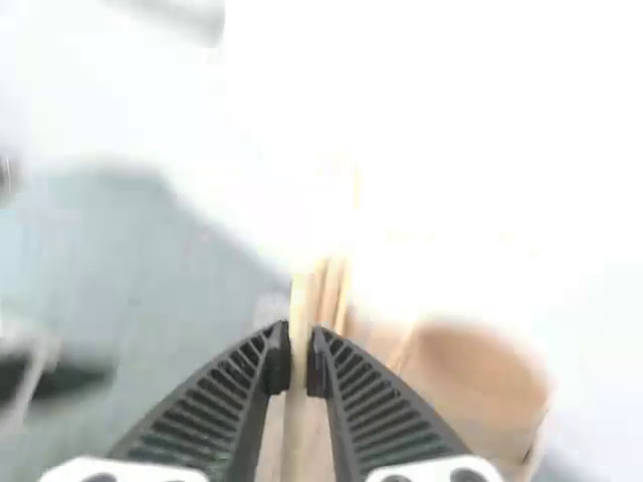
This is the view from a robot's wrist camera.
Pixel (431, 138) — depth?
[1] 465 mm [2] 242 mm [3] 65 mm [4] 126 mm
1
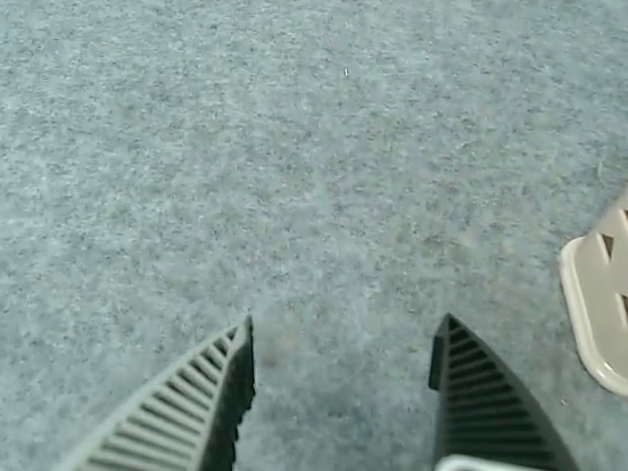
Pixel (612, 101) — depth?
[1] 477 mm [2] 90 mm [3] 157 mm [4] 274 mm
4
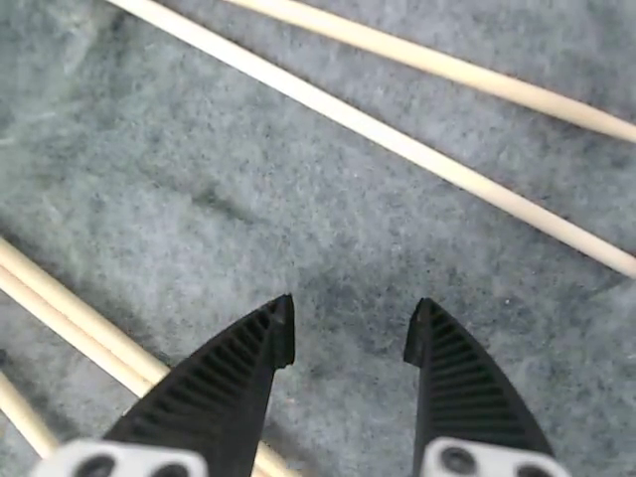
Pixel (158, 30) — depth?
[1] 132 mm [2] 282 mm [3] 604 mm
1
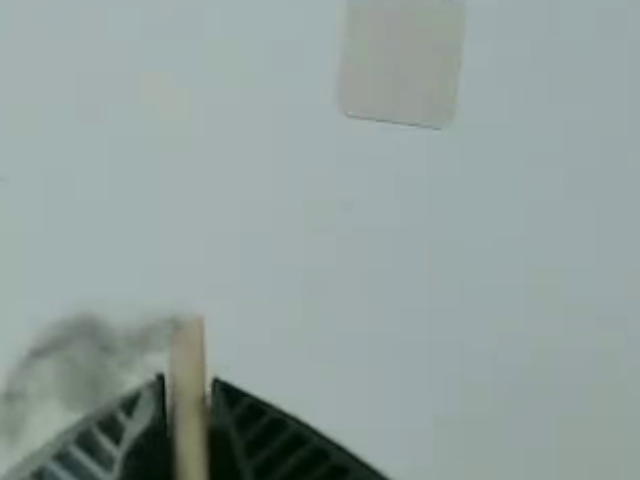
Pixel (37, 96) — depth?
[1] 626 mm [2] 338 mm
2
